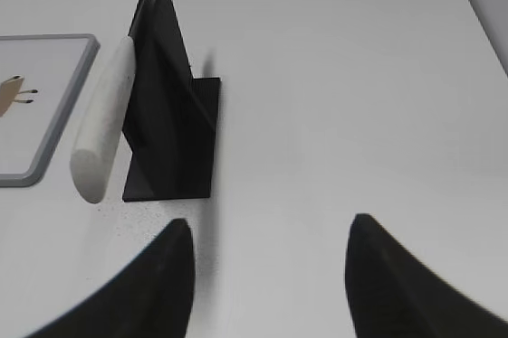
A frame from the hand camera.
Euclidean distance to the knife handle from fingertips (centimeters) = 17.0
the black stand at (x=172, y=107) forward separation from the jaw tips along the tool axis (centimeters) = 27.5
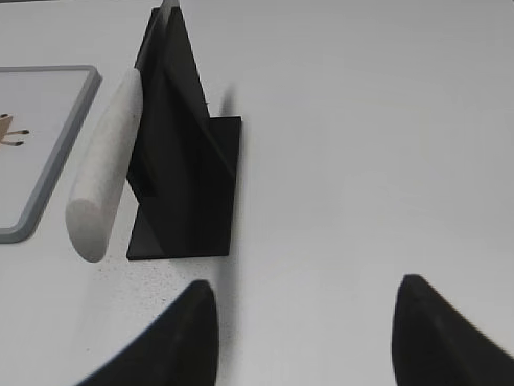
Euclidean distance to the black stand at (x=183, y=167) from fingertips (centimeters) = 28.3
the handle forward separation from the jaw tips along the tool axis (centimeters) = 12.3
